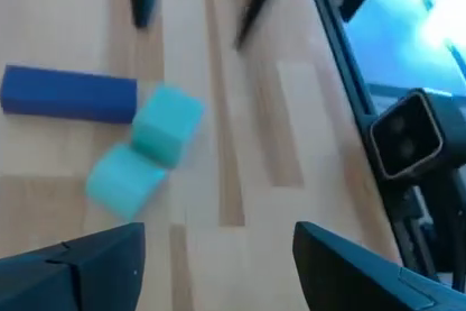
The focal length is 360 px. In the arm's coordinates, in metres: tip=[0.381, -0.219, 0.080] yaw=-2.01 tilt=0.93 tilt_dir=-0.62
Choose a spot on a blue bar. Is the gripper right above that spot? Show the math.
Blue bar: at (68, 92)
Where the gripper would land: (165, 304)
Offset right in the picture ≈ -0.066 m
Offset up in the picture ≈ 0.114 m
Picture right, in the arm's axes = (cos(yaw), sin(yaw)) = (cos(-2.01), sin(-2.01)) = (-0.425, -0.905)
Picture up, in the arm's axes = (-sin(yaw), cos(yaw)) = (0.905, -0.425)
Move = offset right · picture right + offset up · picture up = -0.066 · (-0.425, -0.905) + 0.114 · (0.905, -0.425) = (0.131, 0.011) m
Goal = tip + move = (0.381, -0.219) + (0.131, 0.011) = (0.512, -0.208) m
Distance to move = √(0.131² + 0.011²) = 0.131 m
Lined up (within 0.02 m)? 0.131 ≥ 0.02, so no
